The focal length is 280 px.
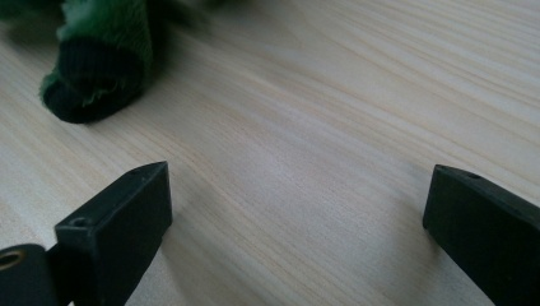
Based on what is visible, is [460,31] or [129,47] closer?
[129,47]

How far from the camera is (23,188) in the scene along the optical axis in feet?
0.347

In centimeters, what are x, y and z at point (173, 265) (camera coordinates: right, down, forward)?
(-3.2, 3.8, 9.3)

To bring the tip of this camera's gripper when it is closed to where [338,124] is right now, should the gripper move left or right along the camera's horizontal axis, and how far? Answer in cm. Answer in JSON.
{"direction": "right", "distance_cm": 2.1}

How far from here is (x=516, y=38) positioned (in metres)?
0.143

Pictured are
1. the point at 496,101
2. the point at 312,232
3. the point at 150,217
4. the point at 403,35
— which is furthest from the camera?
the point at 403,35

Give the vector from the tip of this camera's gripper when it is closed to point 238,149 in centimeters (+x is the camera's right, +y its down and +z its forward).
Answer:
(-2.1, -0.8, 0.1)

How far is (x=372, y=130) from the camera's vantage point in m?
0.117

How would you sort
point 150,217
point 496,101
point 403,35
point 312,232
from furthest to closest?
point 403,35 → point 496,101 → point 312,232 → point 150,217

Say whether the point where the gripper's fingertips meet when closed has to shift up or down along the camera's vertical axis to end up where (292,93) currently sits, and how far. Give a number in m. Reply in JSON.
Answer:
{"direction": "up", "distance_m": 0.033}

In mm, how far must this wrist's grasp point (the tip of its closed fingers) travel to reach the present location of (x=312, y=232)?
27

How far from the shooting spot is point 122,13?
9.9cm

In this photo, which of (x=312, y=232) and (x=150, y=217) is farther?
(x=312, y=232)

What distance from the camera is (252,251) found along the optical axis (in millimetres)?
95

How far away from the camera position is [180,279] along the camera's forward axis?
9.1 cm

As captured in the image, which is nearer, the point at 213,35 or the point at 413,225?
the point at 413,225

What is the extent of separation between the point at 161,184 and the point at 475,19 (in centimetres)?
18.0

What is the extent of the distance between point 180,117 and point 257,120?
34mm

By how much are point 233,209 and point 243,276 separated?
0.023m

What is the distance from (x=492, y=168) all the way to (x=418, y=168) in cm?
3.0

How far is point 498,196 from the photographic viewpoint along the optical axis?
2.48 inches

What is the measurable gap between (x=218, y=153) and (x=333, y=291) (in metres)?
0.065

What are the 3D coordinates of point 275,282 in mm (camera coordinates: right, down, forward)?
(2, 42, 90)

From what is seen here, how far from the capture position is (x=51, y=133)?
0.117 meters

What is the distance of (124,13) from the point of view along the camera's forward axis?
9.9cm

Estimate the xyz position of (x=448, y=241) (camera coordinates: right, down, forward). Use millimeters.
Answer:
(49, 24, 75)

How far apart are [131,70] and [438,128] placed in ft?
0.425
